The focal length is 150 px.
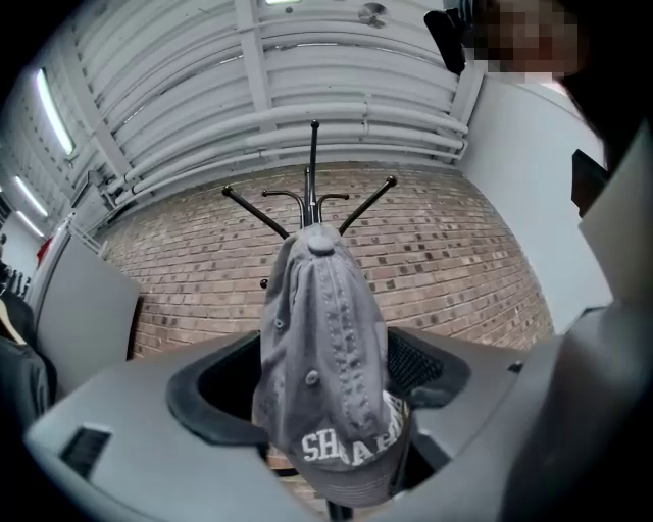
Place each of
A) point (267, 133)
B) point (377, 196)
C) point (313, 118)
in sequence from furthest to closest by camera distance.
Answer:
point (313, 118) > point (267, 133) > point (377, 196)

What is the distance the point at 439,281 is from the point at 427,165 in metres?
1.342

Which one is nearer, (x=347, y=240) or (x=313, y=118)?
(x=347, y=240)

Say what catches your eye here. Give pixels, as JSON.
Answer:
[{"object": "cap", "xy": [327, 357]}]

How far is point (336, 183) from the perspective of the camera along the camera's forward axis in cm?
103.5

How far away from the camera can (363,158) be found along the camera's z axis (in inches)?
49.55

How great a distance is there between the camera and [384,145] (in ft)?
3.684

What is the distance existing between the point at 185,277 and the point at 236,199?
71.8 centimetres

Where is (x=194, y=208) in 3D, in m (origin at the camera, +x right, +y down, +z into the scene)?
(-1.032, -0.402, 0.948)

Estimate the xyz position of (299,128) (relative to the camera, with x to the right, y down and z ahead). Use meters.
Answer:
(-0.205, -0.981, 0.937)

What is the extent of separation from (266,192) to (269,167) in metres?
1.000

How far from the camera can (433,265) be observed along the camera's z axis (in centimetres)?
67.4

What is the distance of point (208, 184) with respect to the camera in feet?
3.750

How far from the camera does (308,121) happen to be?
1128 mm

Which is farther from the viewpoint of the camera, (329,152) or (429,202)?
(329,152)

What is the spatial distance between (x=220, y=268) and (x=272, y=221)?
22.73 inches

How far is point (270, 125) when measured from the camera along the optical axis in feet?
3.348

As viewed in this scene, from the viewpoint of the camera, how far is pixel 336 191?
0.978m
